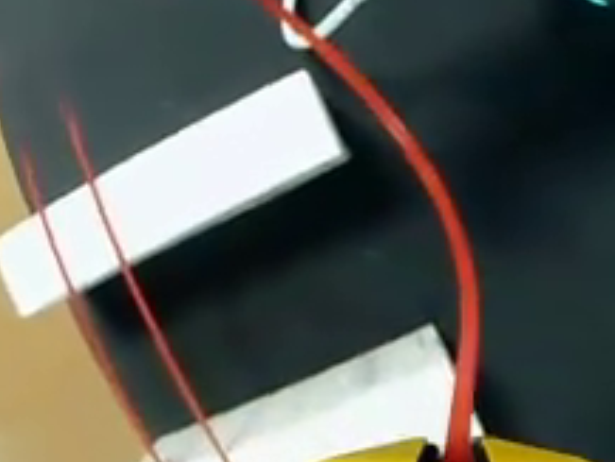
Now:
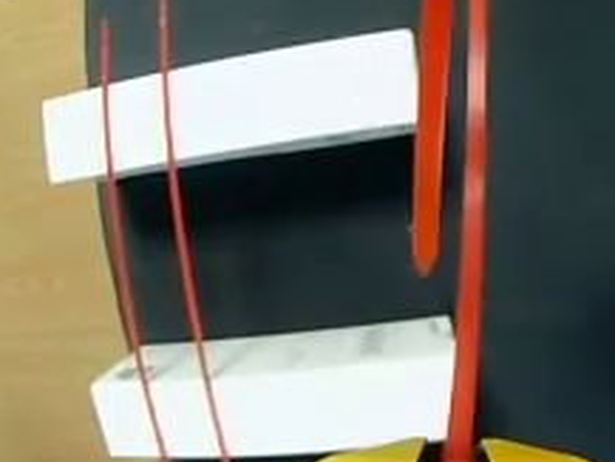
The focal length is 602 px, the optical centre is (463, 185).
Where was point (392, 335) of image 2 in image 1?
[383, 360]
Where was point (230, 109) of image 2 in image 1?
[163, 196]
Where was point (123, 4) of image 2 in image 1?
[35, 128]
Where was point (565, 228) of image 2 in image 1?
[518, 205]
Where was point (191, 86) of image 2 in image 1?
[121, 185]
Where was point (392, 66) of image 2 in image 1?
[303, 106]
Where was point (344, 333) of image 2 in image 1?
[337, 371]
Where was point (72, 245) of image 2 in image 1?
[65, 362]
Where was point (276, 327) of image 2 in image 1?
[275, 384]
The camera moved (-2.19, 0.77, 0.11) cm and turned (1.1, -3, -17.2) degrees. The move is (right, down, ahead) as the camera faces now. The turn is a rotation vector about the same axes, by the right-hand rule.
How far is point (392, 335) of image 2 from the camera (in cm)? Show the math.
Match in image 1: (383, 360)
Lens distortion: too large to triangulate
Depth by eye ≈ 45.3 cm
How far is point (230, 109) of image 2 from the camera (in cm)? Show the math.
Match in image 1: (163, 196)
Lens distortion: too large to triangulate
Depth by eye ≈ 37.3 cm
